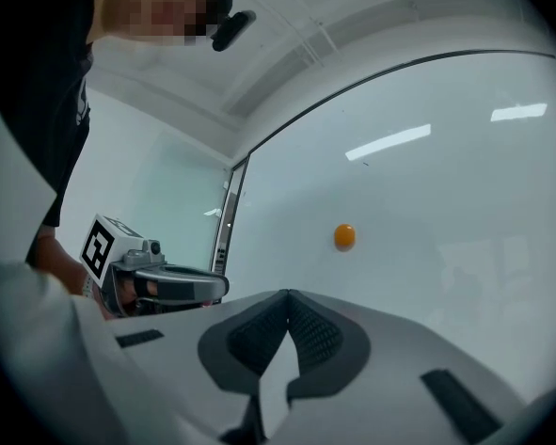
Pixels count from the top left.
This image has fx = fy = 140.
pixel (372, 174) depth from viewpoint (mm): 185
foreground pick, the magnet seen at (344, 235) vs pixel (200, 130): magnet seen at (344, 235)
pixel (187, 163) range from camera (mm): 1362
